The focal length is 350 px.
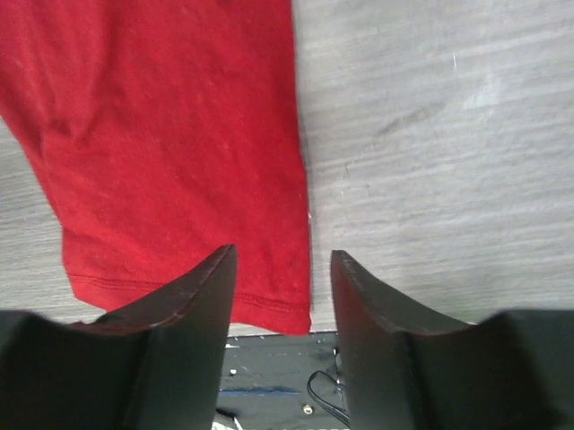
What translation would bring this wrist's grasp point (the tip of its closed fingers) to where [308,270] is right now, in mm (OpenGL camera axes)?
(17, -21, -95)

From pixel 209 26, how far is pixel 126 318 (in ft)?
0.584

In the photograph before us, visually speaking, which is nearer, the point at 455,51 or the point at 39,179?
the point at 455,51

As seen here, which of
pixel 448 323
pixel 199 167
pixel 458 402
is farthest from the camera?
pixel 199 167

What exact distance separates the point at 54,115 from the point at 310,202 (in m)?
0.180

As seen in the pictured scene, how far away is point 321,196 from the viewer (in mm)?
232

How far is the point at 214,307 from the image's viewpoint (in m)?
0.107

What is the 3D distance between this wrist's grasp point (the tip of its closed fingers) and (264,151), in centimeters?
9.0

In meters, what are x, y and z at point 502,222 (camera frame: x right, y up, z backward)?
(0.135, -0.005, -0.220)

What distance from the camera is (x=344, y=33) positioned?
19.4 cm

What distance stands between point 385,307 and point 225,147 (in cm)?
16.2

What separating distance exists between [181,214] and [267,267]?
0.069 m

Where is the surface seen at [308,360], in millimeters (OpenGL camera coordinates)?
(16, -120, -287)

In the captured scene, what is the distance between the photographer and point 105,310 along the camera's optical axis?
30.1 centimetres

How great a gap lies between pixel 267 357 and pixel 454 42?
0.260 meters

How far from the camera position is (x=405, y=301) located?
0.089 meters

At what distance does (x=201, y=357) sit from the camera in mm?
91

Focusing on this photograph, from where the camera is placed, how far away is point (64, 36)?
0.683ft

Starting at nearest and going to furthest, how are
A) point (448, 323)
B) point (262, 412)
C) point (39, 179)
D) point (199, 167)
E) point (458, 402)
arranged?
point (458, 402), point (448, 323), point (199, 167), point (39, 179), point (262, 412)

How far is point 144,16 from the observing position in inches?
7.82

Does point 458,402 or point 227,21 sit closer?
point 458,402

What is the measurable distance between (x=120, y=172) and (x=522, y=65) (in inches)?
9.74

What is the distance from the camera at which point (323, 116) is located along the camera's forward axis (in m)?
0.212

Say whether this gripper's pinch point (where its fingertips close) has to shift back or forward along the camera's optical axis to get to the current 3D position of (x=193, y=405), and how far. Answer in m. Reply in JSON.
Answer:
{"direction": "back", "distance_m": 0.065}

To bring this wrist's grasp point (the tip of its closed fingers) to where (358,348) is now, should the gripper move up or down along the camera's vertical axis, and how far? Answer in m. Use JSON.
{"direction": "down", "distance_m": 0.017}

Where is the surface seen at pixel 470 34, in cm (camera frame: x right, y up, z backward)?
(9.7, 9.6, -18.5)
